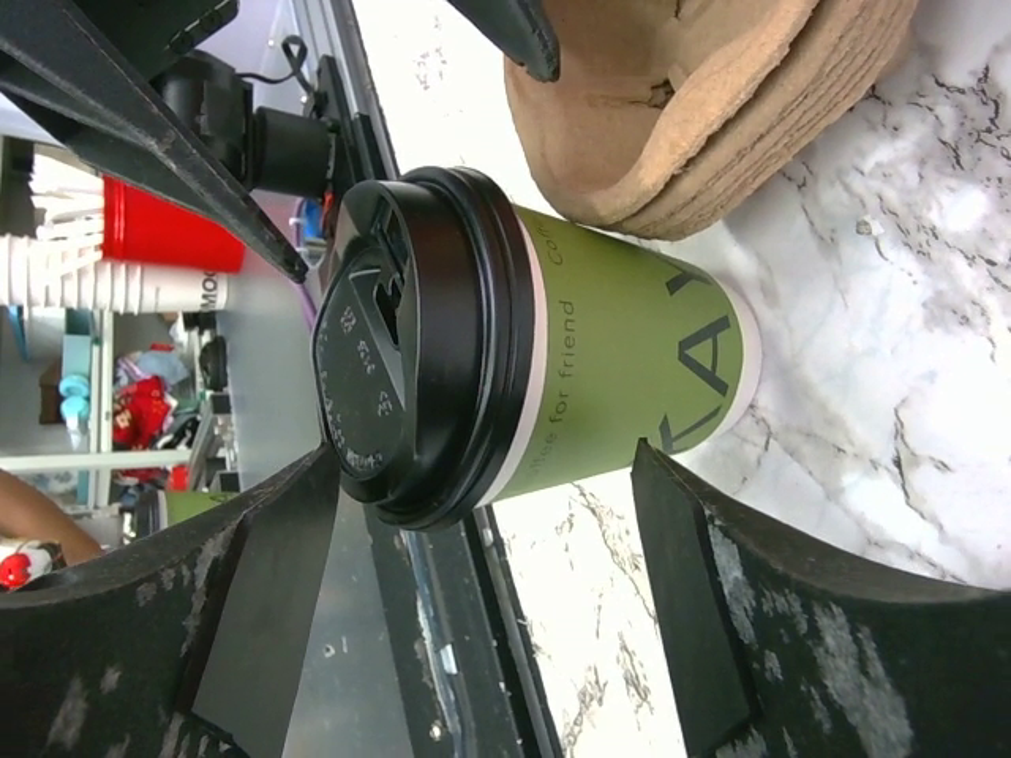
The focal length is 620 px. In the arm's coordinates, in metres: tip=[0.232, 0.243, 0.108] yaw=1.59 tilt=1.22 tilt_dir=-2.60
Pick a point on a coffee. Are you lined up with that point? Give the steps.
Coffee: pixel (632, 363)
Spot straight below the gripper: (484, 464)
Gap right in the image: about 0.021 m
Gap up in the image: about 0.024 m
Image right, in the arm's axes = (cos(yaw), sin(yaw)) = (cos(1.59), sin(1.59)) = (-0.019, 1.000)
Image up, in the arm's axes = (-sin(yaw), cos(yaw)) = (-1.000, -0.019)
Move = gap right * image right + gap up * image up = 0.021 * (-0.019, 1.000) + 0.024 * (-1.000, -0.019) = (-0.024, 0.021) m
Goal = tip + move = (0.232, 0.243) + (-0.024, 0.021) = (0.208, 0.264) m
Length of the move = sqrt((-0.024)^2 + 0.021^2) = 0.032 m
Lined up (within 0.02 m)? 0.032 >= 0.02, so no
